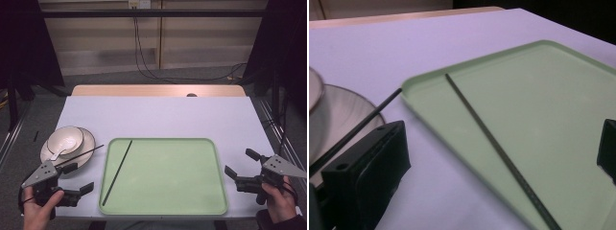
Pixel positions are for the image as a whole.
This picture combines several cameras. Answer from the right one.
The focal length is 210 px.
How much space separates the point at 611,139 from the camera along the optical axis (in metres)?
0.079

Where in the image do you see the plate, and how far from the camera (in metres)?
(350, 108), 0.202 metres

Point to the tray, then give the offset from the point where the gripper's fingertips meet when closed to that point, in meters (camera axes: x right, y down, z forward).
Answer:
[546,86], offset (0.112, -0.051, 0.205)

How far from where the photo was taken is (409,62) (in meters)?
0.322

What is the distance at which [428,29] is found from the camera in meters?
0.438

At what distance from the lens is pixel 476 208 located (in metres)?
0.165

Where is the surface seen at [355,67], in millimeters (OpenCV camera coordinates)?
(-144, -65, 294)

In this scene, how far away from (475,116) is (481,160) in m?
0.060

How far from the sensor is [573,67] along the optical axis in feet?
1.262

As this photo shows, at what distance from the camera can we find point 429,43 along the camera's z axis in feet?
1.261

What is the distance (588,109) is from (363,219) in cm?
30.5

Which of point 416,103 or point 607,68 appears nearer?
point 416,103

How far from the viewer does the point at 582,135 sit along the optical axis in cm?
24.0

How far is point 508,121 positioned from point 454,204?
0.386 feet

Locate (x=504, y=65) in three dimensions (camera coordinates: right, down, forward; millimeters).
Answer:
(72, -84, 349)

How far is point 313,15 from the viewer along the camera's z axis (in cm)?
127.3

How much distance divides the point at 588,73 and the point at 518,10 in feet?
1.301

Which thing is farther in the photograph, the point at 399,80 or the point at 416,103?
the point at 399,80

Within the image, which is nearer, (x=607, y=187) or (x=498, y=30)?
(x=607, y=187)
